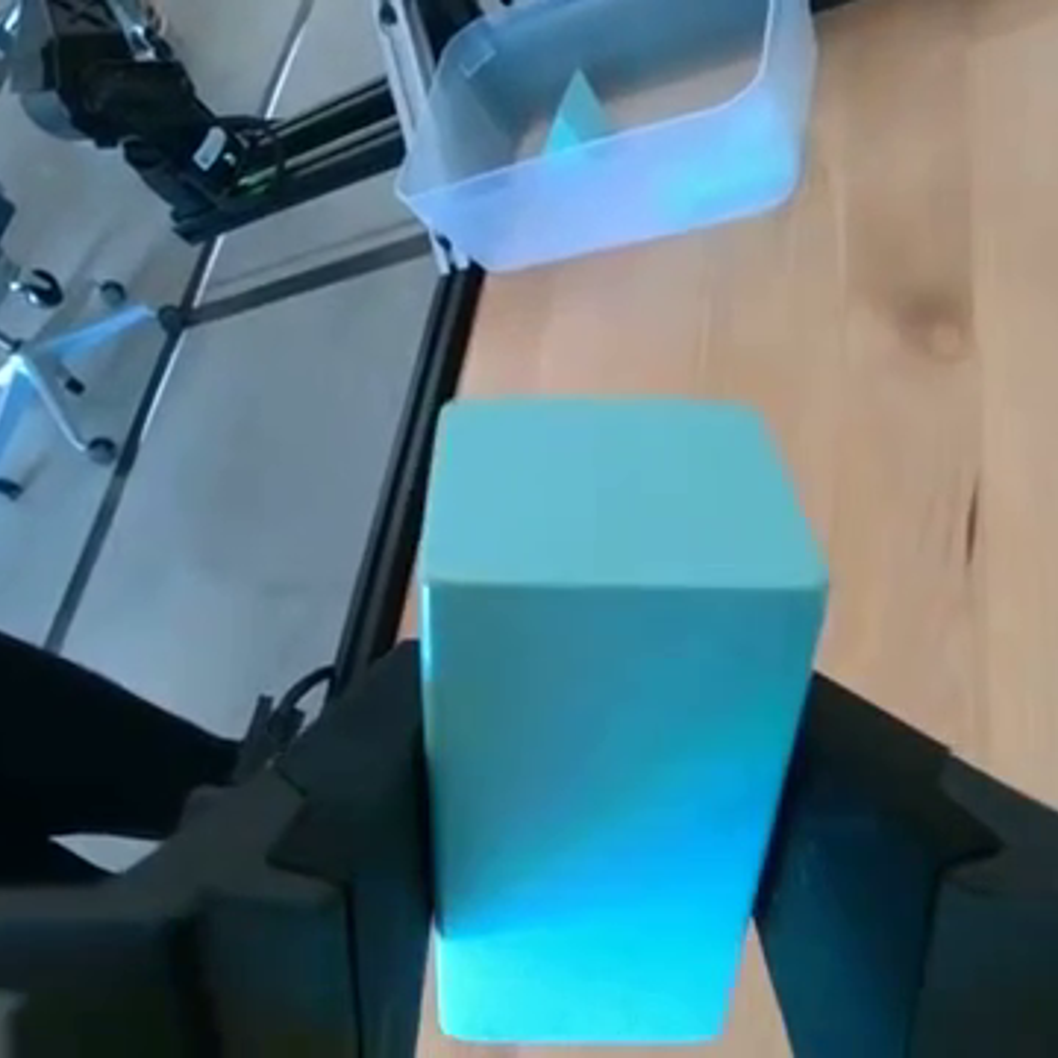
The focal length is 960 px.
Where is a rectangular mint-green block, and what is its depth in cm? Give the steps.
Location: (621, 553)
Opposite edges: (427, 721), (797, 721)
Apparent span = 797 − 427 = 370 px
Actual span ≈ 2.8 cm
Depth = focal length × actual span / apparent span = 960 × 2.8 / 370 = 7.3 cm
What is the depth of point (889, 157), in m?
0.396
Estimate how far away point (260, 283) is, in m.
2.293
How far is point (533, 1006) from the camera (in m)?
0.093
